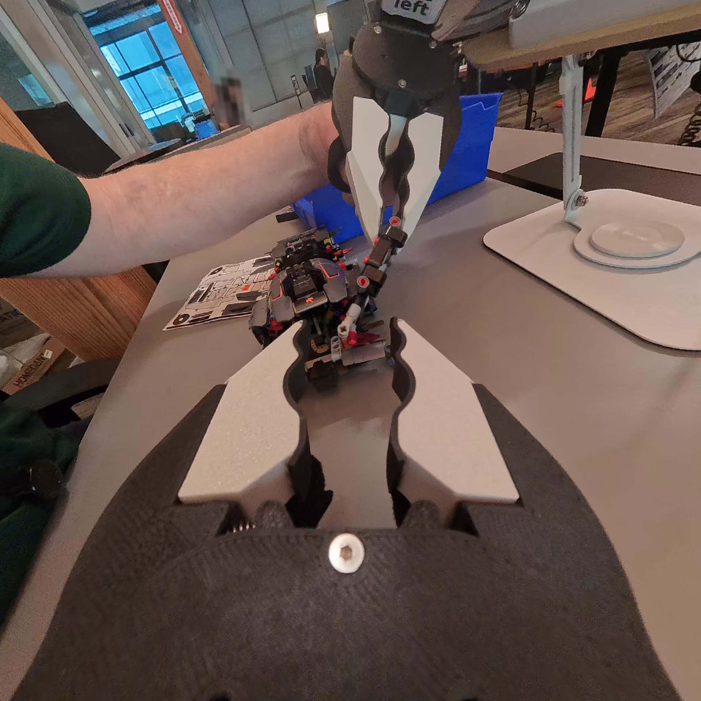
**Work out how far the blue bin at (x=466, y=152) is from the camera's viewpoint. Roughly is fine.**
42 centimetres

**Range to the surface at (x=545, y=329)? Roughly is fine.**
23 centimetres

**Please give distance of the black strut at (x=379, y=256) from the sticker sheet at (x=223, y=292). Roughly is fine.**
32 centimetres

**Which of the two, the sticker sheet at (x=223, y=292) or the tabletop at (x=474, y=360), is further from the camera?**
the sticker sheet

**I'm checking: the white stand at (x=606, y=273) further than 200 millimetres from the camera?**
yes

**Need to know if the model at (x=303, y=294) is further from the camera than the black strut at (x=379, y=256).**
yes

